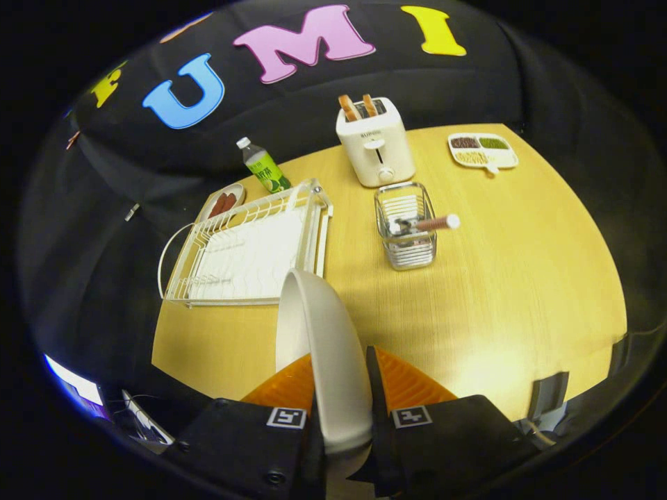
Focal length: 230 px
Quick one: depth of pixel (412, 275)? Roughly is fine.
13 inches
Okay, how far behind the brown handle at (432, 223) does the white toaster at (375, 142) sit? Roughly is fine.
5 inches
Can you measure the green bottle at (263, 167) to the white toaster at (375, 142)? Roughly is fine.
11 inches
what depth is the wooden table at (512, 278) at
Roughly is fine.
10 inches
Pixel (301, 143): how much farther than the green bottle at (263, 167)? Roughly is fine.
8 inches
